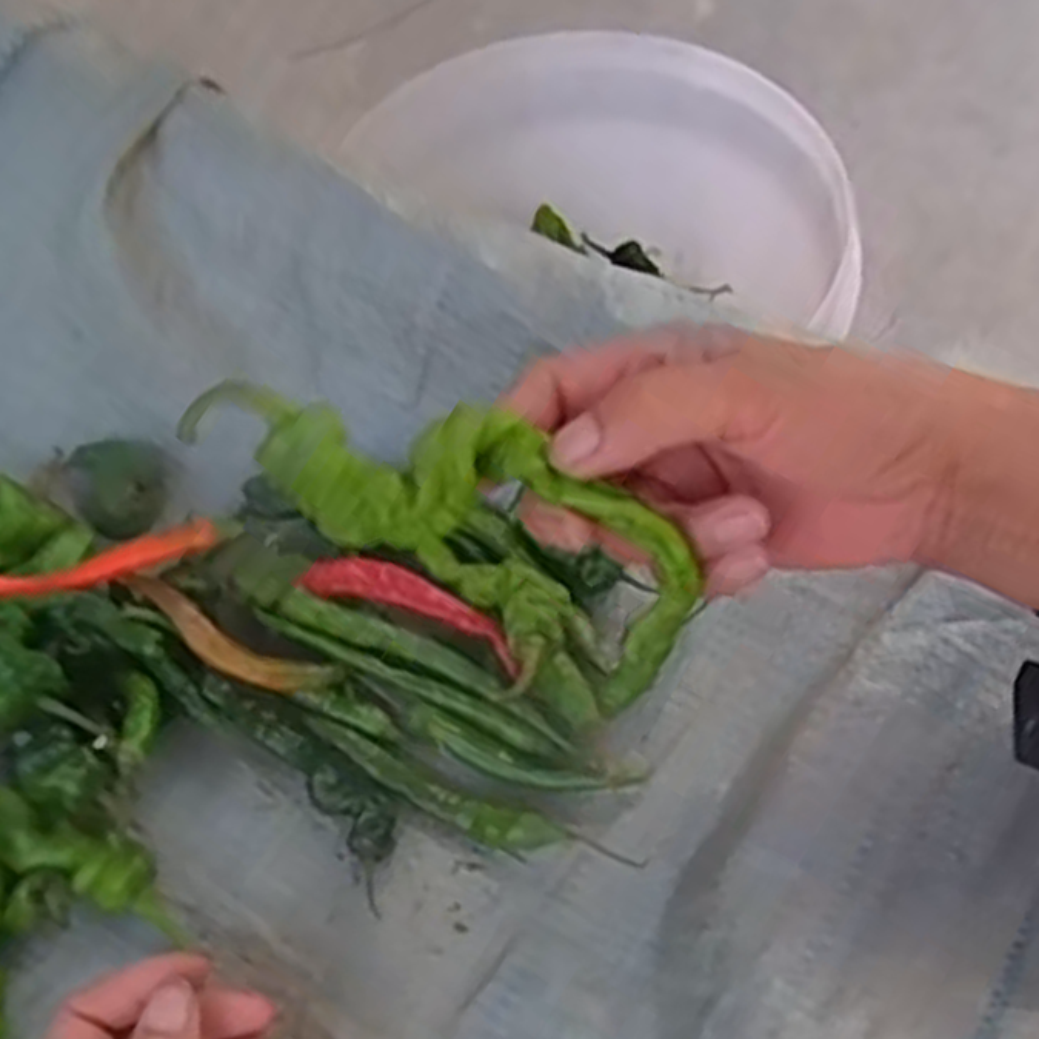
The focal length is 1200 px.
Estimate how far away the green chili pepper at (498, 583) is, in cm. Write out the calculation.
Edge pixels: (219, 383), (640, 695)
Physical size ≈ 14.4 cm
Size in the image = √((640 − 219)² + (695 − 383)²) = 524 px
Depth = focal length × physical size ÷ size in the image = 1200 × 14.4 ÷ 524 = 33.0 cm
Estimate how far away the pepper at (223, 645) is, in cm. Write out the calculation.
Edge pixels: (127, 581), (327, 683)
Physical size ≈ 8.3 cm
Size in the image = √((327 − 127)² + (683 − 581)²) = 225 px
Depth = focal length × physical size ÷ size in the image = 1200 × 8.3 ÷ 225 = 44.3 cm
